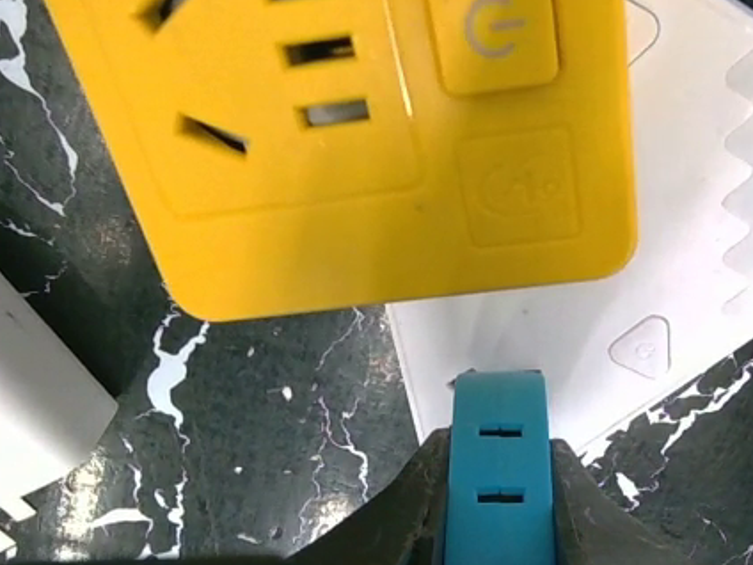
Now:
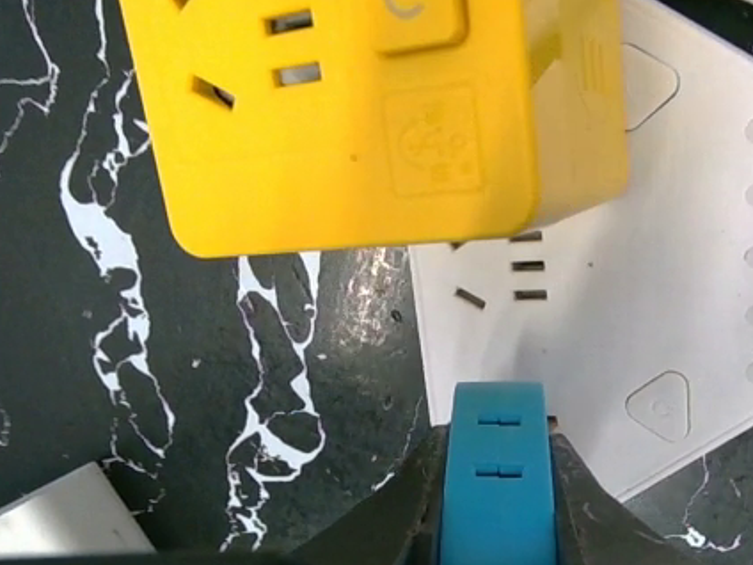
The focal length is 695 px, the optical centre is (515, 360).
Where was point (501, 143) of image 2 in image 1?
moved
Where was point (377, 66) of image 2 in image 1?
moved
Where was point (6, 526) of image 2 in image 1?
out of view
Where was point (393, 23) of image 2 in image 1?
moved
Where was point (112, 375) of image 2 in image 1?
out of view
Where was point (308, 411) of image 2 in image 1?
hidden
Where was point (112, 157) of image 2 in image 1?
out of view
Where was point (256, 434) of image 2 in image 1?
hidden
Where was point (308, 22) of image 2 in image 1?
moved
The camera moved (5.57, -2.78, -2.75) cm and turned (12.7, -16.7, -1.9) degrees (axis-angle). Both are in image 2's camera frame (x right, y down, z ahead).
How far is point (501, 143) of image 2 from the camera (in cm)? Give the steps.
In image 1: it moved, so can't triangulate
Estimated depth ≈ 8.4 cm
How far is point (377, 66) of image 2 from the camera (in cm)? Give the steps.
In image 1: it moved, so can't triangulate
Estimated depth ≈ 8.4 cm
